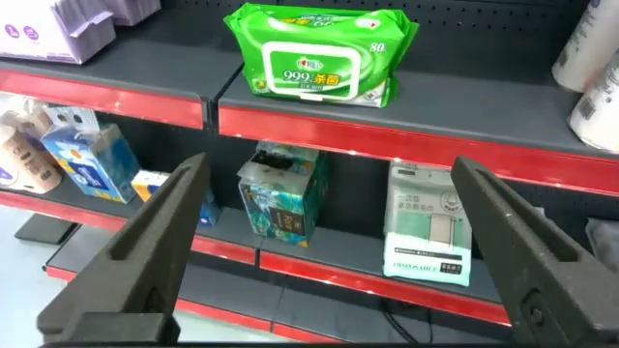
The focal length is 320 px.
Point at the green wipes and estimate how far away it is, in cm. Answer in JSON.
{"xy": [320, 53], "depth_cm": 35.7}
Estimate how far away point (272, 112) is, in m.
0.410
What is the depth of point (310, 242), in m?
0.724
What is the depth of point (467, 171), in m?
0.123
